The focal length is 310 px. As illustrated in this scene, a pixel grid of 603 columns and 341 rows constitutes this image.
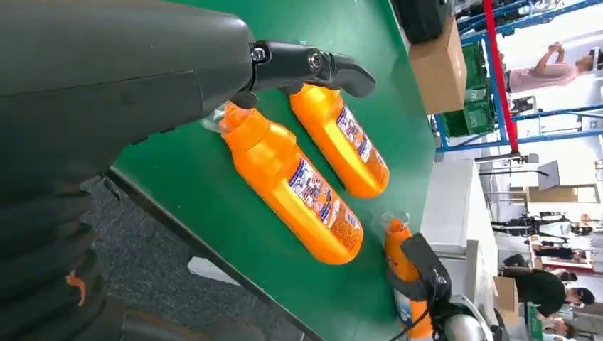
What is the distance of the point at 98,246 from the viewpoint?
878 millimetres

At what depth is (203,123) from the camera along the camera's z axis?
314 mm

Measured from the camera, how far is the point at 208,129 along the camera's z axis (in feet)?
1.09
